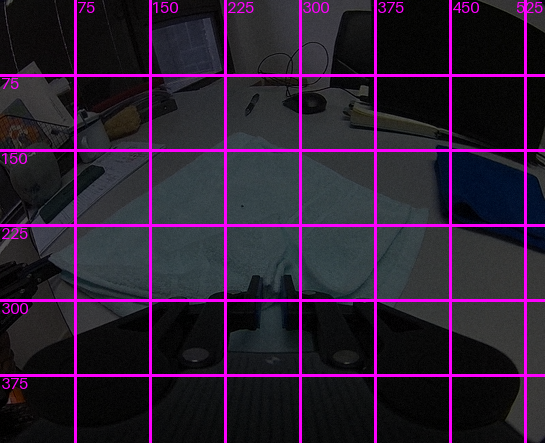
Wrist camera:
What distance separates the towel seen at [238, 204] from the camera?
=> approx. 0.235 m
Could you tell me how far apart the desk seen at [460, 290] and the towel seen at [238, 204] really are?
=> approx. 0.206 m
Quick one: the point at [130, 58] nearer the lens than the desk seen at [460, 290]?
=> no
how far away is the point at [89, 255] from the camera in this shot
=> approx. 0.207 m
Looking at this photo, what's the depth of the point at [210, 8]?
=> approx. 1.217 m
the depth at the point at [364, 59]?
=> approx. 0.699 m
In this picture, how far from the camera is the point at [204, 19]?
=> approx. 1.272 m
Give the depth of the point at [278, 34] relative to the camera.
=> approx. 1.475 m
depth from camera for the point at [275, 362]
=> approx. 0.053 m
